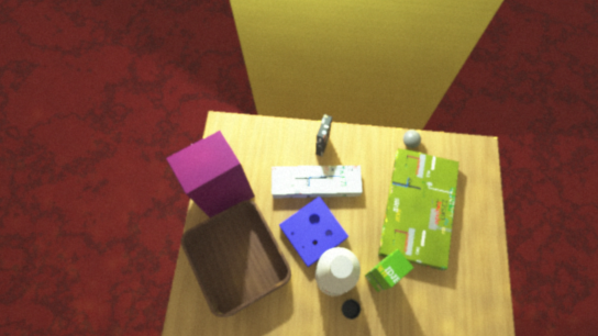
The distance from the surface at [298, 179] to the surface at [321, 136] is 3.6 inches.
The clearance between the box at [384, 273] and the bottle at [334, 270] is 0.8 inches.
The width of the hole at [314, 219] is 0.8 inches.
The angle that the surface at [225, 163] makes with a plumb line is 89 deg.
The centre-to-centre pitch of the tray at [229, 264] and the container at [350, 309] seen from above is 7.9 inches.
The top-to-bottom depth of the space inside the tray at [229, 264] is 1.4 inches.
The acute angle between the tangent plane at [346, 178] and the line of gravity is 90 deg.
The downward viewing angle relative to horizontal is 70 deg.
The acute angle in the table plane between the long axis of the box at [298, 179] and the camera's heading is 88 deg.
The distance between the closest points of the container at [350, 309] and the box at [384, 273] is 1.5 inches.
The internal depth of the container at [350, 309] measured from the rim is 0.9 inches.
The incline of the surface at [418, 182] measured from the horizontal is 0 deg.
